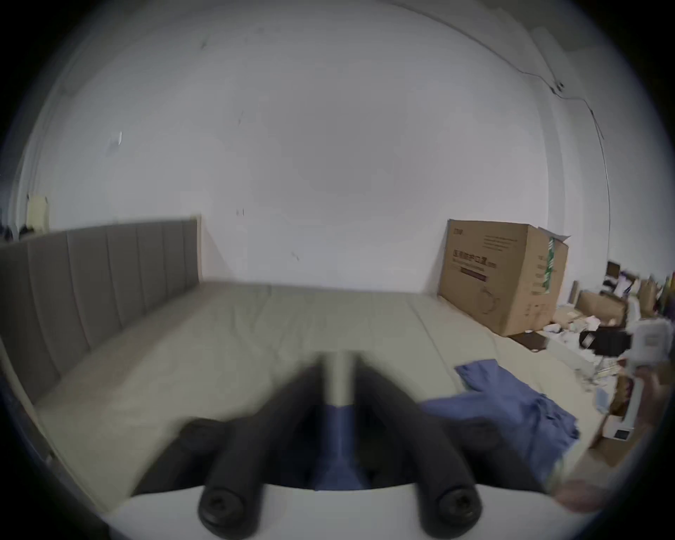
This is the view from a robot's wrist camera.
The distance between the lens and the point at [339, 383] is 41.4 centimetres.
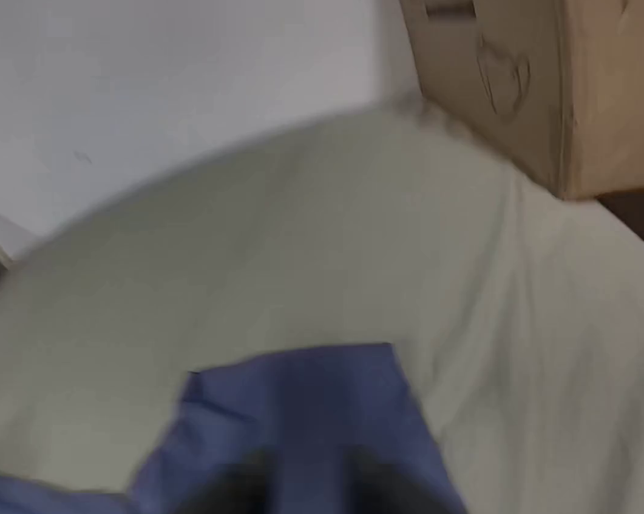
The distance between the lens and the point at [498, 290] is 25.3 centimetres.
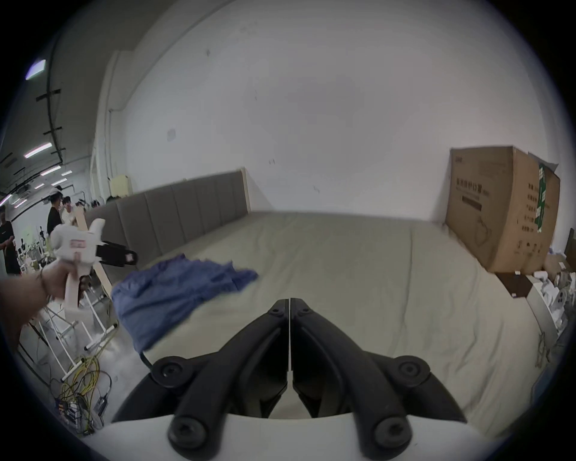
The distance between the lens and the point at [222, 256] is 68.9 centimetres.
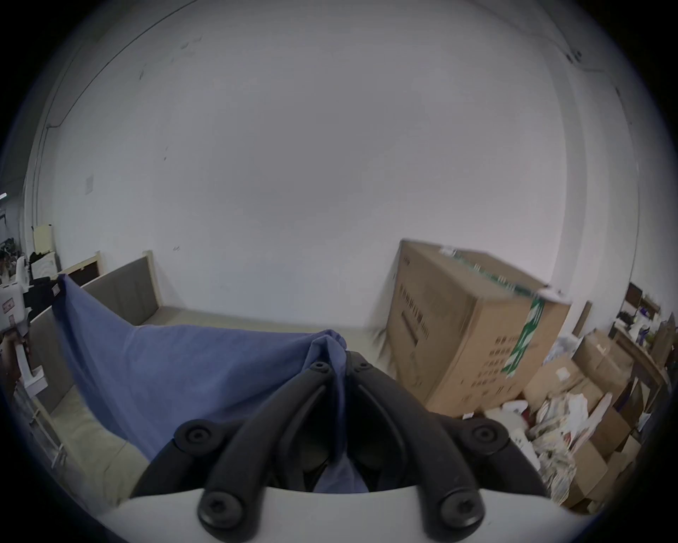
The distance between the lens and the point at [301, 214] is 89.7 centimetres.
